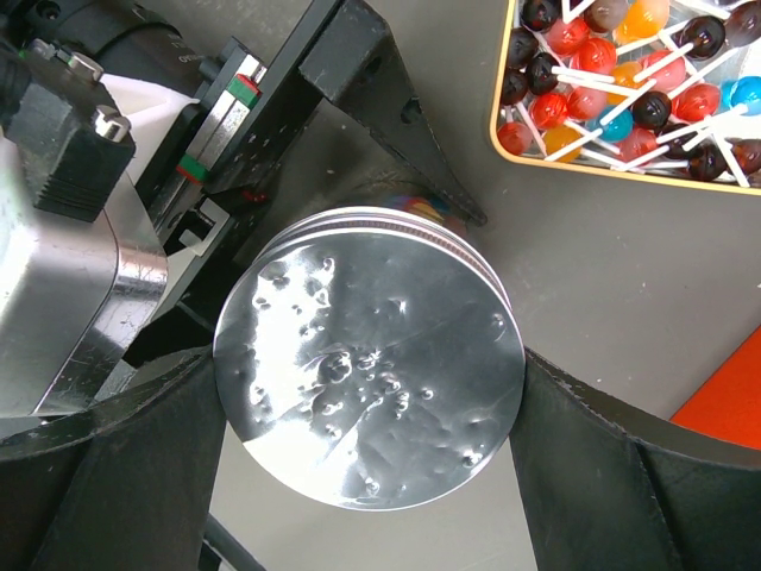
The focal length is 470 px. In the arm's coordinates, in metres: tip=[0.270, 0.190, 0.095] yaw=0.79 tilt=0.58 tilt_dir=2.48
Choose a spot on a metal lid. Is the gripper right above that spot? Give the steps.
Metal lid: pixel (369, 350)
Where the gripper would land: (368, 352)
Error right in the picture ≈ 0.003 m
Error up in the picture ≈ 0.013 m
Picture right, in the arm's axes = (cos(yaw), sin(yaw)) = (cos(0.79), sin(0.79)) = (0.704, 0.710)
Picture up, in the arm's axes = (-sin(yaw), cos(yaw)) = (-0.710, 0.704)
Move = error right · picture right + error up · picture up = 0.003 · (0.704, 0.710) + 0.013 · (-0.710, 0.704) = (-0.007, 0.011) m
Goal = tip + move = (0.270, 0.190) + (-0.007, 0.011) = (0.263, 0.201) m
Length of the move = √((-0.007)² + 0.011²) = 0.013 m
Lined up (within 0.02 m)? 0.013 < 0.02, so yes
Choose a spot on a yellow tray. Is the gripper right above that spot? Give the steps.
Yellow tray: pixel (685, 183)
Where the gripper would land: (368, 352)
Error right in the picture ≈ 0.102 m
Error up in the picture ≈ 0.052 m
Picture right, in the arm's axes = (cos(yaw), sin(yaw)) = (cos(0.79), sin(0.79)) = (0.704, 0.710)
Picture up, in the arm's axes = (-sin(yaw), cos(yaw)) = (-0.710, 0.704)
Move = error right · picture right + error up · picture up = 0.102 · (0.704, 0.710) + 0.052 · (-0.710, 0.704) = (0.035, 0.109) m
Goal = tip + move = (0.270, 0.190) + (0.035, 0.109) = (0.305, 0.299) m
Length of the move = √(0.035² + 0.109²) = 0.114 m
Lined up (within 0.02 m)? 0.114 ≥ 0.02, so no
